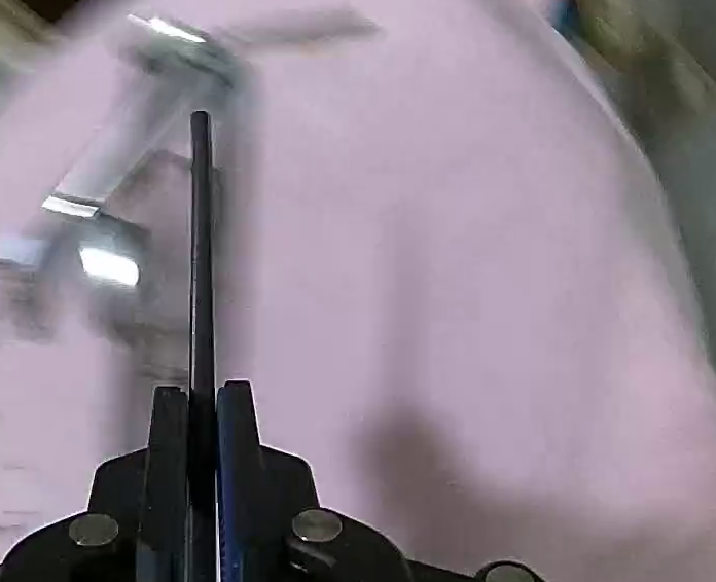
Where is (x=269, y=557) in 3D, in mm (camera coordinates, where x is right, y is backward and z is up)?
(-10, -81, -36)

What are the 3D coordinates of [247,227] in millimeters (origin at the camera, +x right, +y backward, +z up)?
(-41, -235, 24)

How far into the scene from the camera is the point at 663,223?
0.184 meters

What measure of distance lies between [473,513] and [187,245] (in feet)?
0.505

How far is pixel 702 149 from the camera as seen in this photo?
2.882 feet

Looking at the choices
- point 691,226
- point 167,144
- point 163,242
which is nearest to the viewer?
point 163,242

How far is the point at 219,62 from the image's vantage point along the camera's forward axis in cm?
28.5

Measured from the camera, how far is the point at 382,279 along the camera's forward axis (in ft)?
0.650

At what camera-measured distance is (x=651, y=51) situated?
970 millimetres

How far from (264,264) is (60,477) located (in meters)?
0.121

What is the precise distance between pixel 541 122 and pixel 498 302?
62 mm

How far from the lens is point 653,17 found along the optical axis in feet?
3.023

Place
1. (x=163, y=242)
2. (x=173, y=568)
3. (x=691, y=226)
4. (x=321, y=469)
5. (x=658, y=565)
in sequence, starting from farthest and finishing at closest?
(x=691, y=226)
(x=163, y=242)
(x=321, y=469)
(x=658, y=565)
(x=173, y=568)

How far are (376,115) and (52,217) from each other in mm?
187

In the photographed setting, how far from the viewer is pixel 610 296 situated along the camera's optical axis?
16.4 centimetres

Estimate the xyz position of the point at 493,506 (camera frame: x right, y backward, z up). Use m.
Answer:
(0.037, -0.155, -0.055)

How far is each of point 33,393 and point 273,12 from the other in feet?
0.700

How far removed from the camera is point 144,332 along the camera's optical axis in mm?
239

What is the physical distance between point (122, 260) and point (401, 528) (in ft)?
0.548

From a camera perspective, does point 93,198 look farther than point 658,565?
Yes

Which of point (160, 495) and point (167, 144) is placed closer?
point (160, 495)

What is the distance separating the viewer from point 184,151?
27.1 cm

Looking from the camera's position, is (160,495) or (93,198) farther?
(93,198)
